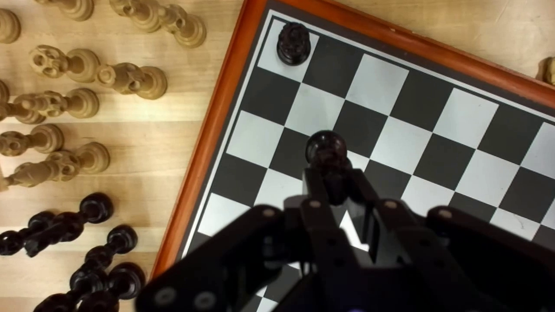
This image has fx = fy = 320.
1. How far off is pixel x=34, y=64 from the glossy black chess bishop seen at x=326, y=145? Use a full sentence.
The glossy black chess bishop seen at x=326, y=145 and pixel x=34, y=64 sit about 229 mm from each other.
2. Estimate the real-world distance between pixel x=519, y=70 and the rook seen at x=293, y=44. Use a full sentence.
Pixel x=519, y=70 and the rook seen at x=293, y=44 sit about 207 mm from each other.
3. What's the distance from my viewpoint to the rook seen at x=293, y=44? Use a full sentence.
The range from the camera to the rook seen at x=293, y=44 is 214 mm.
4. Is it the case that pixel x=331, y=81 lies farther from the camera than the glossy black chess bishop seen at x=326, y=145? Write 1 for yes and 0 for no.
1
